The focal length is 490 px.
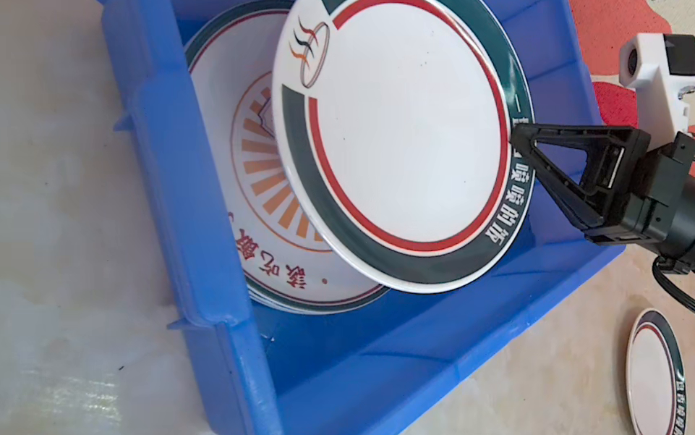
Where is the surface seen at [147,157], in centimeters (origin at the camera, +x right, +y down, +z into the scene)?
(-7.0, -2.2, 20.2)

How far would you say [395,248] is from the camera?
26.5 cm

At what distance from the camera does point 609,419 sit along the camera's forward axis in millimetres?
515

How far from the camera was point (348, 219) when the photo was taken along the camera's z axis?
0.250m

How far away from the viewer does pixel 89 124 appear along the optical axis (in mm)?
280

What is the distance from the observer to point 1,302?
0.253 metres

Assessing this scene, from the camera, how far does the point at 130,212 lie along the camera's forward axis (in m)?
0.284

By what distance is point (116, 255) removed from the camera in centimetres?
27.9

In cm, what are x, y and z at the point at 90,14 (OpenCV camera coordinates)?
(-12.9, -10.1, 28.7)

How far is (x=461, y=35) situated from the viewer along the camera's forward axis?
0.296 m

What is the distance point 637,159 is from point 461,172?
11.6 centimetres

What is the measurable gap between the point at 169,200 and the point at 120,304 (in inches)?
3.97

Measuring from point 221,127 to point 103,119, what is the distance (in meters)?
0.055

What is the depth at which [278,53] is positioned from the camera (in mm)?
232

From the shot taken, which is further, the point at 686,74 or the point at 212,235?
the point at 686,74

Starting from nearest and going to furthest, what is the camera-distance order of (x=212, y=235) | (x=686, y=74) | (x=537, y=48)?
(x=212, y=235) → (x=686, y=74) → (x=537, y=48)

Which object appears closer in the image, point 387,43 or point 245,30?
point 387,43

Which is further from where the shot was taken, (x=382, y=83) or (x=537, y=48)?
(x=537, y=48)

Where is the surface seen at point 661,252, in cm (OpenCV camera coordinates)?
(21.2, 2.3, 29.2)

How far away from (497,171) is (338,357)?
154 millimetres

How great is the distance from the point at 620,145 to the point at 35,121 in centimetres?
31.9

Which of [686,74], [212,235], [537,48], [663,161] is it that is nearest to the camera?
[212,235]

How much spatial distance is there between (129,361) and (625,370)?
0.538 m
